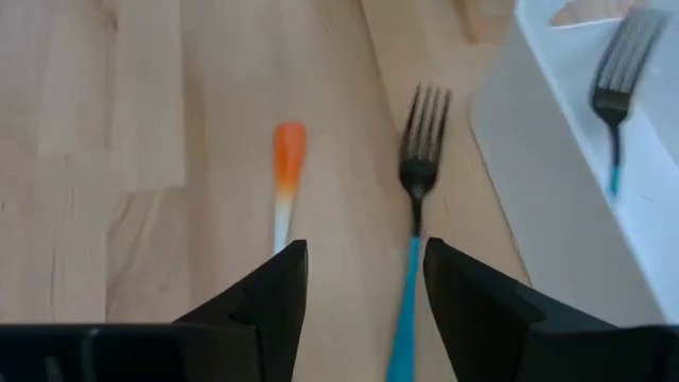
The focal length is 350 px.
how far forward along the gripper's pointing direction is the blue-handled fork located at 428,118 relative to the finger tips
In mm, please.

142 millimetres.

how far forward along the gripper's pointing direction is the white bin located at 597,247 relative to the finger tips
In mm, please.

30 millimetres.

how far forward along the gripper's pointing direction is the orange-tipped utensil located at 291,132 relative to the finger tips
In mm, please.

128 millimetres.

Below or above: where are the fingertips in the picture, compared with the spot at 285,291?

In the picture, the fingertips are above the spot at 285,291.

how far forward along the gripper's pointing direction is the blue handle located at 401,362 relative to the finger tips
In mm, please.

43 millimetres.

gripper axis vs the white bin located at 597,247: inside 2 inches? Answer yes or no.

no

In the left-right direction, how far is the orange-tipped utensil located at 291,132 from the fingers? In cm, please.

Roughly 4.0 centimetres left.

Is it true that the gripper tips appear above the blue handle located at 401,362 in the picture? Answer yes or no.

Yes.

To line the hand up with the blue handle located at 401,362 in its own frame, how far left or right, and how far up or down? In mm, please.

You'd move 24 millimetres right and 93 millimetres down.

